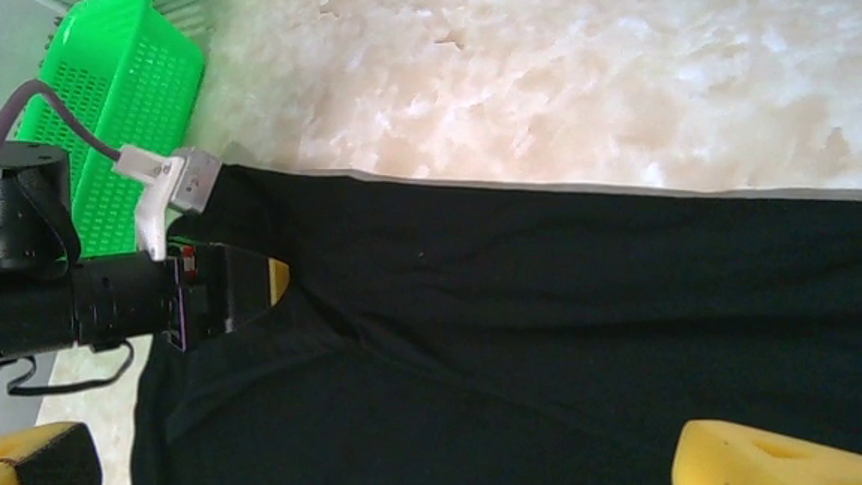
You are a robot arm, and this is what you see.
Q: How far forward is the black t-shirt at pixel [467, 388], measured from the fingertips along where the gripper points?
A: 19.1 cm
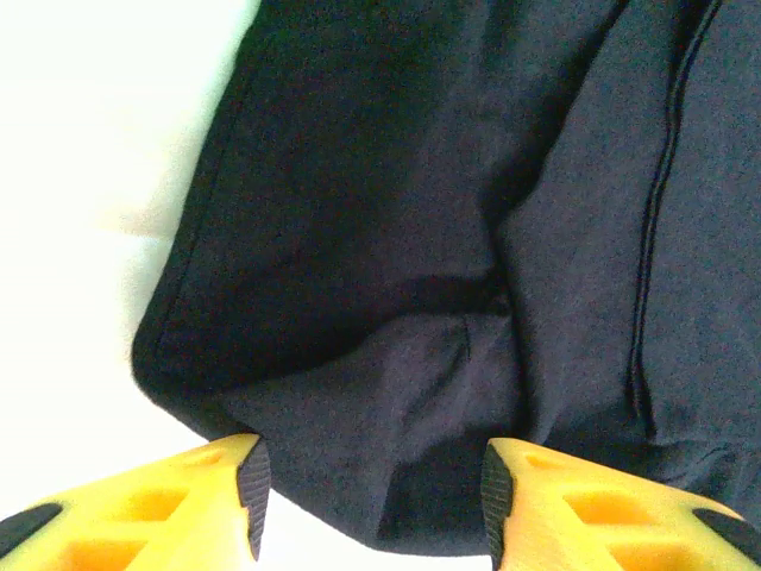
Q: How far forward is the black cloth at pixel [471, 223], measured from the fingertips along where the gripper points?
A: 5.6 cm
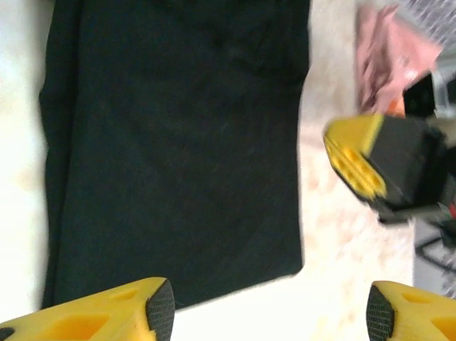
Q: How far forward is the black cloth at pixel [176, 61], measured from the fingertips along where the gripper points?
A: 20.8 cm
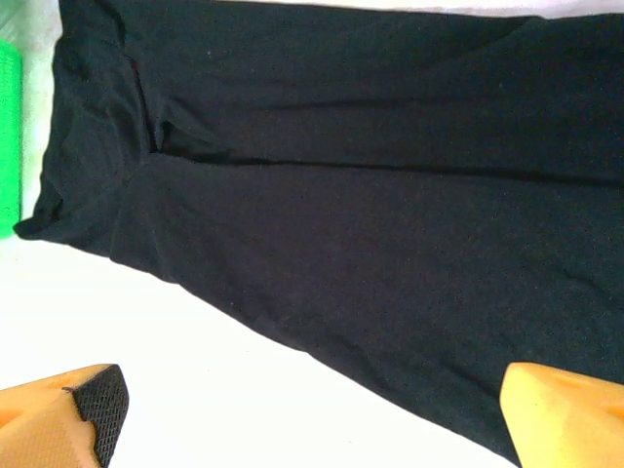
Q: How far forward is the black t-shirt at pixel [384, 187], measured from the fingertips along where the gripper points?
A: 16.1 cm
